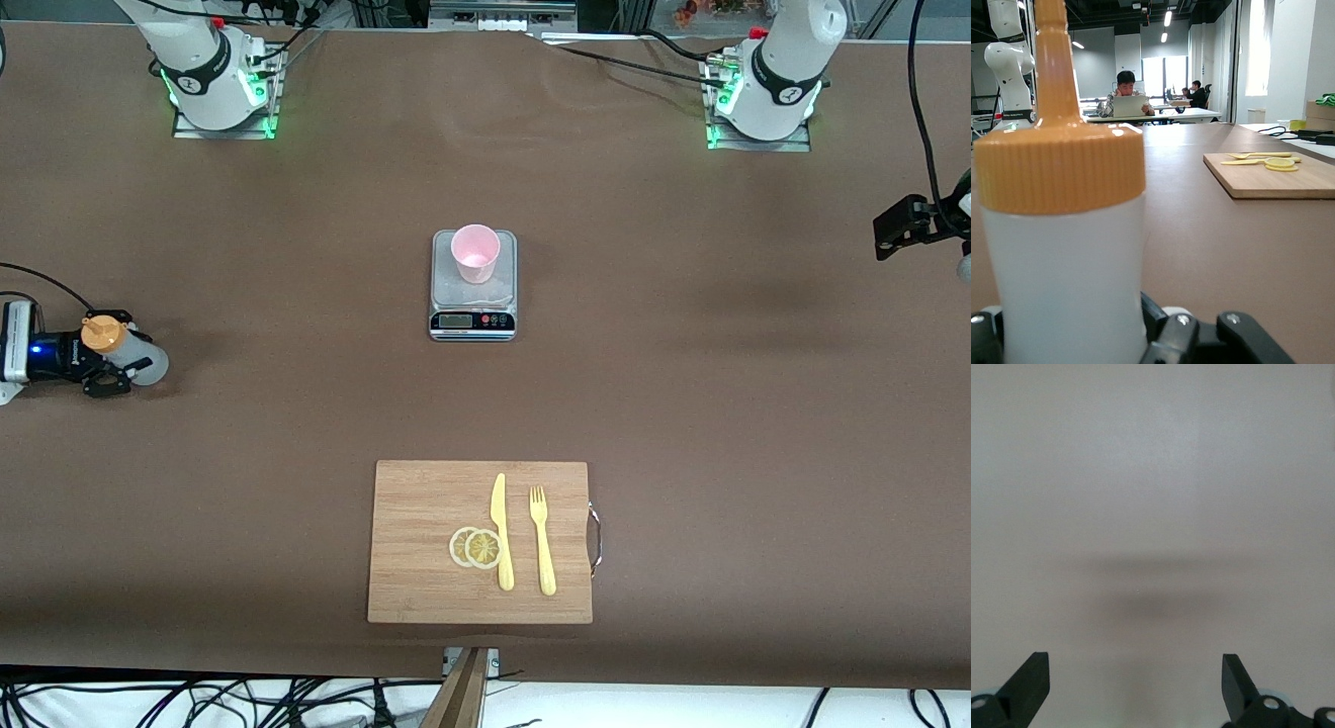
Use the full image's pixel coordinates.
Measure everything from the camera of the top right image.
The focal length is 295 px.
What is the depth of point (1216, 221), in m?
0.404
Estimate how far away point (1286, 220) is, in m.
0.395
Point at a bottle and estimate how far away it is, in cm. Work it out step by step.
Position in the image: (1065, 265)
Opposite edges: (977, 183), (1145, 181)
Size in pixels = √((1145 - 977)² + (183 - 181)²) = 168 px
Actual size ≈ 4.4 cm
Depth = focal length · actual size / size in pixels = 295 · 4.4 / 168 = 7.7 cm
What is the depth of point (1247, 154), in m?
0.720
